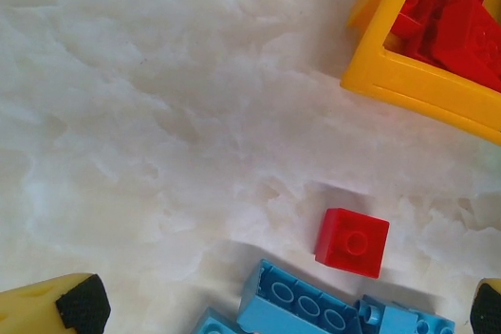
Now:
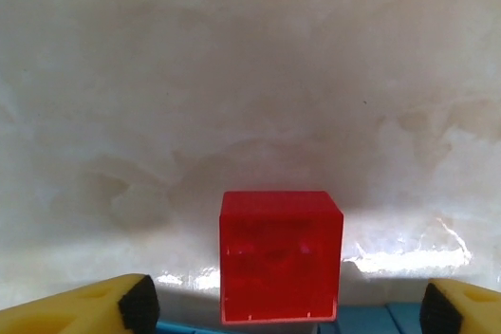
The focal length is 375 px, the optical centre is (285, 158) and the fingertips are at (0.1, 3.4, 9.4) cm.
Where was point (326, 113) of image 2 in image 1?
[377, 185]
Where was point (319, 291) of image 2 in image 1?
[372, 263]
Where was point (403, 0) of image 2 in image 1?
[417, 145]
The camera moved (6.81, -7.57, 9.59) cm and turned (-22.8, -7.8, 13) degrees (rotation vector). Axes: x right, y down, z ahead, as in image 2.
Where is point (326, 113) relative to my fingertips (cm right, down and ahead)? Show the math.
Same point in image 1: (377, 185)
Lens distortion: small
Without the rotation = (377, 185) rotated by (22.8, 7.8, -13) degrees = (428, -1)
Disparity in y = -1 - 113 = -114 px
Pixels from centre = -1 - 158 = -159 px
Depth = (focal length · move down - pixels from centre · move ahead) / disparity = (375 · (-7.57) - (-159) · 9.59) / (-114) = (-2838.75 - (-1524.81)) / (-114) = -1313.94 / (-114) = 11.5 cm
Right of the camera = (x - centre x) · depth / focal length = (326 - 285) · 11.5 / 375 = 1.3 cm
Down from the camera = (y - centre y) · depth / focal length = (113 - 158) · 11.5 / 375 = -1.4 cm
From the fingertips = (right, down, depth) - fingertips = (1.3, -1.4, 11.5) - (0.1, 3.4, 9.4) = (1.2, -4.8, 2.1) cm
Between the fingers? no
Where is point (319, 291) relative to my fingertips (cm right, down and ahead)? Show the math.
Same point in image 1: (372, 263)
Lens distortion: small
Without the rotation = (372, 263) rotated by (22.8, 7.8, -13) degrees = (431, 84)
Disparity in y = 84 - 291 = -207 px
Pixels from centre = 84 - 158 = -74 px
Depth = (focal length · move down - pixels from centre · move ahead) / disparity = (375 · (-7.57) - (-74) · 9.59) / (-207) = (-2838.75 - (-709.66)) / (-207) = -2129.09 / (-207) = 10.3 cm
Right of the camera = (x - centre x) · depth / focal length = (319 - 285) · 10.3 / 375 = 0.9 cm
Down from the camera = (y - centre y) · depth / focal length = (291 - 158) · 10.3 / 375 = 3.7 cm
From the fingertips = (right, down, depth) - fingertips = (0.9, 3.7, 10.3) - (0.1, 3.4, 9.4) = (0.8, 0.3, 0.9) cm
Between the fingers? maybe
